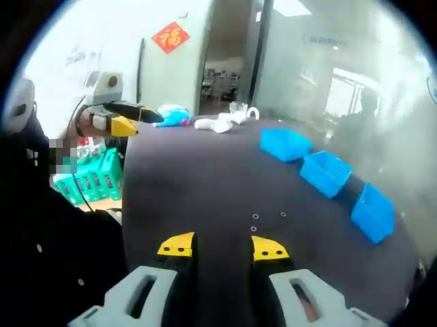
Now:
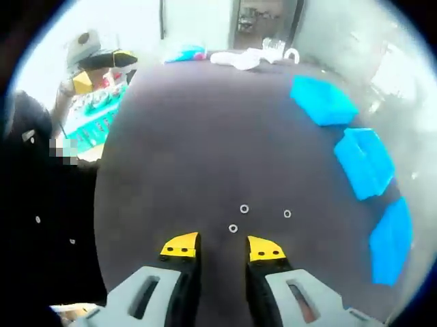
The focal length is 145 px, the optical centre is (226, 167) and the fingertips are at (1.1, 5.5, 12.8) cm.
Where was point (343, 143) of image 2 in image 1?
[305, 166]
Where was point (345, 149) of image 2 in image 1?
[307, 170]
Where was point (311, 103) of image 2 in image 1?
[274, 146]
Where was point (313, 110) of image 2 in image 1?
[277, 151]
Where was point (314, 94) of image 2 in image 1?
[277, 140]
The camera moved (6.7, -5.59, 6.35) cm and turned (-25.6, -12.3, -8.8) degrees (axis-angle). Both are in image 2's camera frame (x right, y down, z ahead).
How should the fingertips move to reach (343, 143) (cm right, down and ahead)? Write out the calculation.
Same point in image 1: (305, 166)
Lens distortion: too large to triangulate
Depth by eye ≈ 18.2 cm
Right of the camera ≈ 19.8 cm
Down from the camera ≈ -4.1 cm
From the fingertips = (right, down, depth) - fingertips = (19.8, -4.1, 18.2) - (1.1, 5.5, 12.8) = (18.7, -9.6, 5.4) cm
If I closed now, would that point be between the fingertips? no
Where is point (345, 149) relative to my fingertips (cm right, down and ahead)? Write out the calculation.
Same point in image 1: (307, 170)
Lens distortion: too large to triangulate
Depth by eye ≈ 18.0 cm
Right of the camera ≈ 20.1 cm
Down from the camera ≈ -3.1 cm
From the fingertips = (right, down, depth) - fingertips = (20.1, -3.1, 18.0) - (1.1, 5.5, 12.8) = (19.0, -8.6, 5.2) cm
If I closed now, would that point be between the fingertips? no
